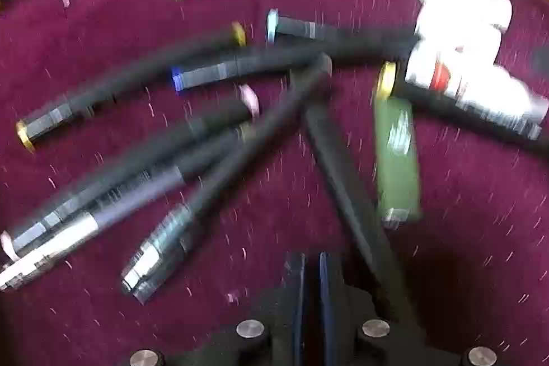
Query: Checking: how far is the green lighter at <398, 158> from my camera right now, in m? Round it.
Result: Approx. 0.16 m.
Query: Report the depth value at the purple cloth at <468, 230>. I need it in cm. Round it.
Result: Approx. 16 cm.
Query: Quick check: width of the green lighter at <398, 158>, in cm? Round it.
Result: Approx. 2 cm.
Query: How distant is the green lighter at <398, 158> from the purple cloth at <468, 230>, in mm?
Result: Approx. 52 mm.
